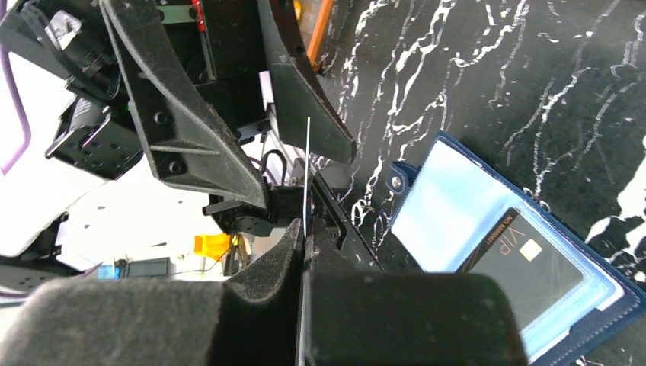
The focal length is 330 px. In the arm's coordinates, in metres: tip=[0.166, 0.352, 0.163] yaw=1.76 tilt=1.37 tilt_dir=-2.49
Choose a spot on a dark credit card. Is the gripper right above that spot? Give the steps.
Dark credit card: at (514, 255)
Where the gripper would land: (506, 230)
Error right in the image ≈ 0.003 m
Error up in the image ≈ -0.015 m
Image right, in the arm's axes = (cos(yaw), sin(yaw)) = (cos(1.76), sin(1.76)) = (-0.188, 0.982)
Image up, in the arm's axes = (-sin(yaw), cos(yaw)) = (-0.982, -0.188)
Move = error right * image right + error up * image up = 0.003 * (-0.188, 0.982) + (-0.015) * (-0.982, -0.188) = (0.014, 0.006) m
New position = tip + move = (0.166, 0.352) + (0.014, 0.006) = (0.180, 0.358) m
Distance to move = sqrt(0.014^2 + 0.006^2) = 0.015 m
Lined up (within 0.02 m)? 0.015 < 0.02, so yes
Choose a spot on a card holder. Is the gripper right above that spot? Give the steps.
Card holder: at (461, 197)
Where the gripper would land: (506, 230)
Error right in the image ≈ -0.030 m
Error up in the image ≈ 0.025 m
Image right, in the arm's axes = (cos(yaw), sin(yaw)) = (cos(1.76), sin(1.76)) = (-0.188, 0.982)
Image up, in the arm's axes = (-sin(yaw), cos(yaw)) = (-0.982, -0.188)
Move = error right * image right + error up * image up = -0.030 * (-0.188, 0.982) + 0.025 * (-0.982, -0.188) = (-0.019, -0.034) m
New position = tip + move = (0.166, 0.352) + (-0.019, -0.034) = (0.147, 0.318) m
Distance to move = sqrt((-0.019)^2 + (-0.034)^2) = 0.039 m
Lined up (within 0.02 m)? 0.039 >= 0.02, so no
